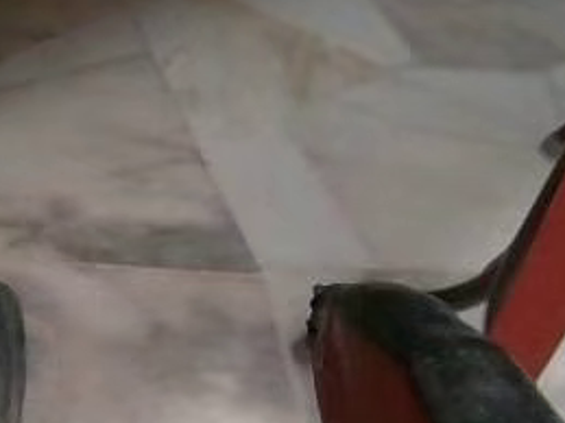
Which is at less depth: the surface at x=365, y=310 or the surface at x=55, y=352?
Going with the surface at x=365, y=310.
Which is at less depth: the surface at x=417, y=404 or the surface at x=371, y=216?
Going with the surface at x=417, y=404.
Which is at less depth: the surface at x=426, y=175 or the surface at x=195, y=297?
Going with the surface at x=195, y=297.
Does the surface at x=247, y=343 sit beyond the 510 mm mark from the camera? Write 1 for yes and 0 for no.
1
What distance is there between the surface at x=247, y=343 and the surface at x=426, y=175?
roughly 293 mm
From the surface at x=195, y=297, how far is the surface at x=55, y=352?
My estimate is 149 mm.
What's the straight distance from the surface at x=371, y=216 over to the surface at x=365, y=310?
About 872 mm.
